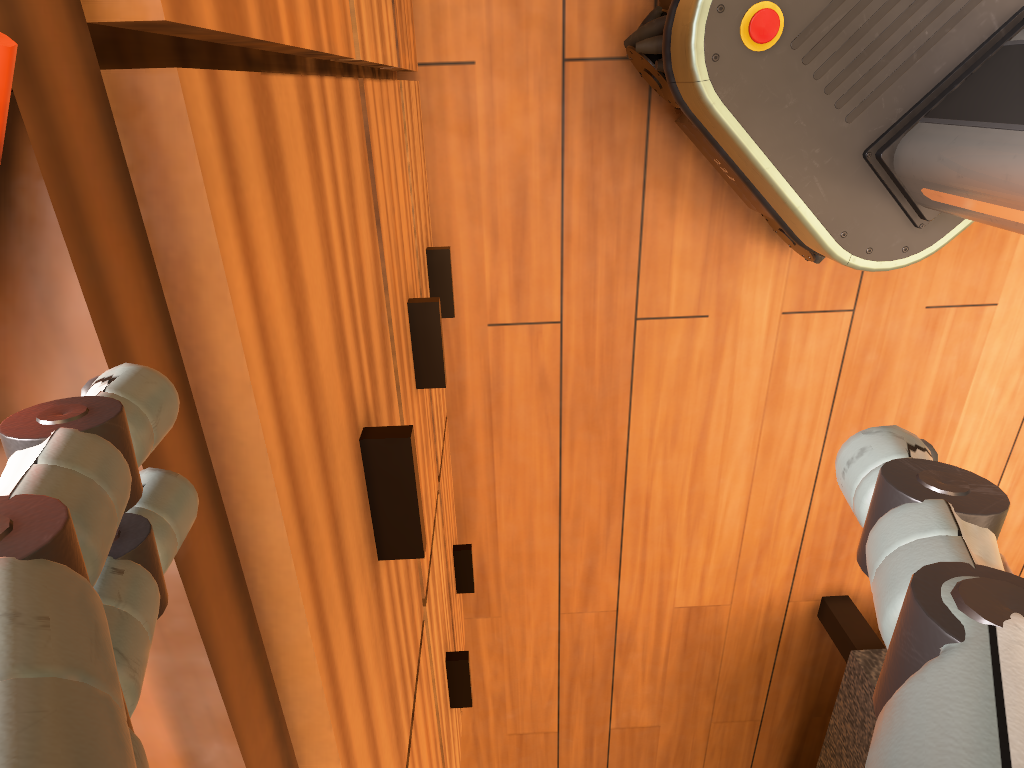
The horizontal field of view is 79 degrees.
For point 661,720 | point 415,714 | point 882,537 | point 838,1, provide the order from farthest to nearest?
1. point 661,720
2. point 838,1
3. point 415,714
4. point 882,537

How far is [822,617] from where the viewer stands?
1397 mm

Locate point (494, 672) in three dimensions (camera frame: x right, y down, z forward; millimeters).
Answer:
(-41, 682, 1459)

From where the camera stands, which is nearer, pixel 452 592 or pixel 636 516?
pixel 452 592

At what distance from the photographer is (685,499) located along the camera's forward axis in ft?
4.138

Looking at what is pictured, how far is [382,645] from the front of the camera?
1.448 ft

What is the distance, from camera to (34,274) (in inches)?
6.51

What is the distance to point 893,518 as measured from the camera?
9.8 cm

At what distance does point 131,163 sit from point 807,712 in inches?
73.34

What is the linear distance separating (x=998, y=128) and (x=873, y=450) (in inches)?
26.62

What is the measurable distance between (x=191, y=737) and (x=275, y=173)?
0.766ft

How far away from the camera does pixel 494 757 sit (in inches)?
62.86

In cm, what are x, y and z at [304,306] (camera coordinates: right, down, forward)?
(-9.9, -3.7, 29.3)

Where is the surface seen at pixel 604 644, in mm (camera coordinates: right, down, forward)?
(215, 605, 1434)

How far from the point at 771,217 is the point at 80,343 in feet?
2.955

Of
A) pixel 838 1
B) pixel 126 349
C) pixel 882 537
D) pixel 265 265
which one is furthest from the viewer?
pixel 838 1

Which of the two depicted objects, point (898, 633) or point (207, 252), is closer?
point (898, 633)

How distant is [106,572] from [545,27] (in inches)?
37.91

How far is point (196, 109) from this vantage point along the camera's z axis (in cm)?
19.2

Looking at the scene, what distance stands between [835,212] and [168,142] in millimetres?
782

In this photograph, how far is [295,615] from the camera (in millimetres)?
276

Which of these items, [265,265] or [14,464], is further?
[265,265]

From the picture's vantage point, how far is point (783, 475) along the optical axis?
124.5 centimetres
